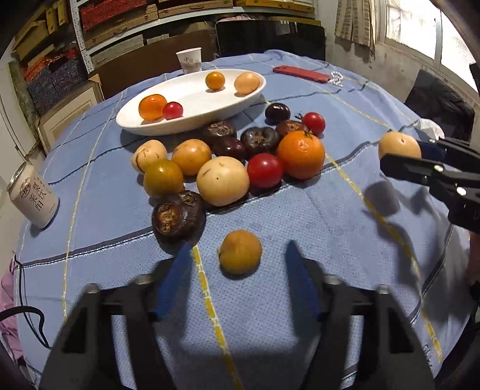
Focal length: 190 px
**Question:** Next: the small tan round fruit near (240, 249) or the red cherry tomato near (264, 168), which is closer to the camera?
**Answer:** The small tan round fruit

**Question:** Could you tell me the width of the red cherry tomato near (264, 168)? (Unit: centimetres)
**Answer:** Roughly 3.1 centimetres

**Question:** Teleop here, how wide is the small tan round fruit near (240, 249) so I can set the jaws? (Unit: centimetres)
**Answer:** Roughly 2.8 centimetres

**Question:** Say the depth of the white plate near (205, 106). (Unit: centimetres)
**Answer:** Roughly 26.9 centimetres

